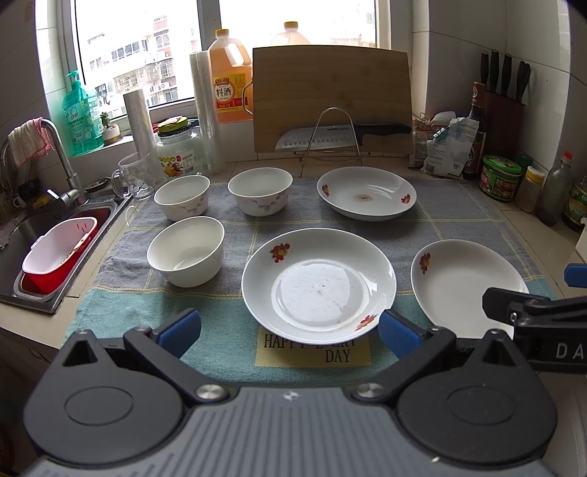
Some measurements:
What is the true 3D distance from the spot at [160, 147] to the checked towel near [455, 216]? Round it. It's about 64cm.
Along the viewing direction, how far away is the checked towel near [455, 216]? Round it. It's about 44cm away.
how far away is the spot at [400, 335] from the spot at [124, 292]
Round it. My estimate is 38cm.
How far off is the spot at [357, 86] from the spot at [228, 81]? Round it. About 30cm, straight-line.
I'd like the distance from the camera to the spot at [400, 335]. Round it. Its depth is about 11cm.
